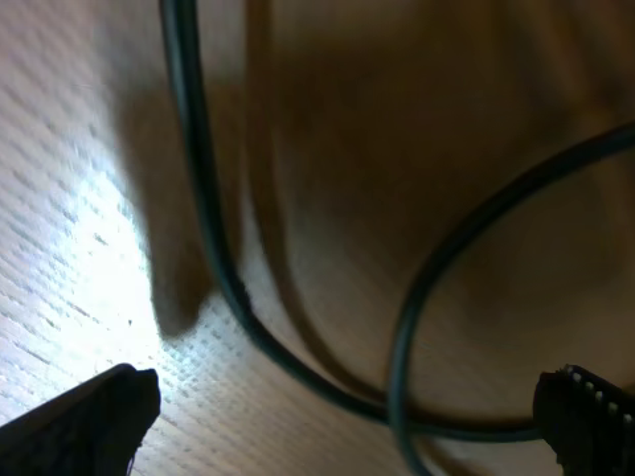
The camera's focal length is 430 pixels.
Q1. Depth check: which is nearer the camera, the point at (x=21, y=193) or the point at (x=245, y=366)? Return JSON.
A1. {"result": "point at (x=21, y=193)"}

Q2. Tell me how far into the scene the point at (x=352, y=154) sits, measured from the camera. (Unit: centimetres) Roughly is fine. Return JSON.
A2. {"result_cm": 9}

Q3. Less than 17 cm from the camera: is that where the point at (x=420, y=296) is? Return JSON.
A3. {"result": true}

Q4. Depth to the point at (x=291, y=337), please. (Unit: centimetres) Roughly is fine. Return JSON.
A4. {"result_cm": 11}

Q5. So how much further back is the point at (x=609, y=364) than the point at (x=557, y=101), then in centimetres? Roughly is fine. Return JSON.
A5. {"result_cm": 3}

